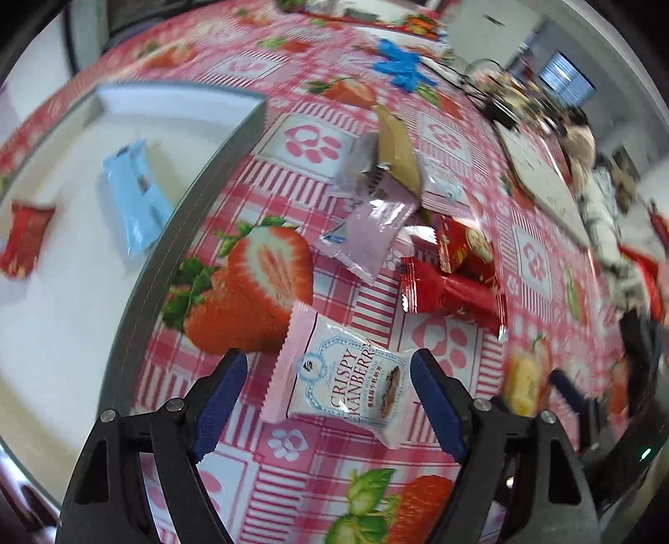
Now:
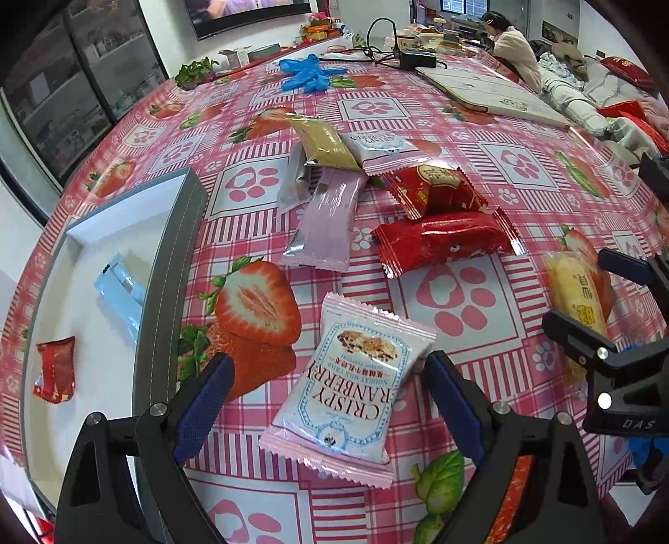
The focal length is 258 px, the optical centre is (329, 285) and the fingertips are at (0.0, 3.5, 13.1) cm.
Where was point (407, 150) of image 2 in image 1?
[463, 202]
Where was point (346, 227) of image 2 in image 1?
[387, 246]
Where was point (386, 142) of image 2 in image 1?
[449, 185]
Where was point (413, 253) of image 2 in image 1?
[429, 299]
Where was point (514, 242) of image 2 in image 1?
[501, 328]
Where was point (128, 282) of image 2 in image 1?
[144, 180]
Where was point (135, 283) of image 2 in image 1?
[153, 187]
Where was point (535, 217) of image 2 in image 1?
[523, 314]
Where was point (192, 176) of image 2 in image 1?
[262, 109]
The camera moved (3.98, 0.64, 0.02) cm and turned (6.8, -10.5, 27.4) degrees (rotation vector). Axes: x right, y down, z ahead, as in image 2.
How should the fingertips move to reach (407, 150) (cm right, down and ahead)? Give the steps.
Same point in image 1: (463, 202)
Lens distortion: large, but it mostly cancels out here
Corrected for the turn = (463, 202) rotated by (-6.8, 10.5, -27.4) degrees = (468, 161)
Parallax in x = 468 − 407 = 61 px
Pixels from centre = 468 − 329 = 139 px
Depth = (focal length × move right − pixels from centre × move ahead) ÷ parallax = (258 × 3.98 − 139 × 0.02) ÷ 61 = (1026.84 − 2.78) ÷ 61 = 1024.06 ÷ 61 = 16.8 cm
Right of the camera ≈ 5.9 cm
Down from the camera ≈ -10.1 cm
From the fingertips = (right, down, depth) − fingertips = (5.9, -10.1, 16.8) − (0.0, 3.5, 13.1) = (5.9, -13.6, 3.7) cm
If I closed now, would that point be between the fingertips? no
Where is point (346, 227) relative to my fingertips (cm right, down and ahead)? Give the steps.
Same point in image 1: (387, 246)
Lens distortion: small
Corrected for the turn = (387, 246) rotated by (-6.8, 10.5, -27.4) degrees = (417, 240)
Parallax in x = 417 − 346 = 71 px
Pixels from centre = 417 − 329 = 88 px
Depth = (focal length × move right − pixels from centre × move ahead) ÷ parallax = (258 × 3.98 − 88 × 0.02) ÷ 71 = (1026.84 − 1.76) ÷ 71 = 1025.08 ÷ 71 = 14.4 cm
Right of the camera = (x − centre x) × depth ÷ focal length = (346 − 329) × 14.4 ÷ 258 = 0.9 cm
Down from the camera = (y − centre y) × depth ÷ focal length = (227 − 285) × 14.4 ÷ 258 = -3.2 cm
From the fingertips = (right, down, depth) − fingertips = (0.9, -3.2, 14.4) − (0.0, 3.5, 13.1) = (0.9, -6.7, 1.3) cm
If I closed now, would that point be between the fingertips? no
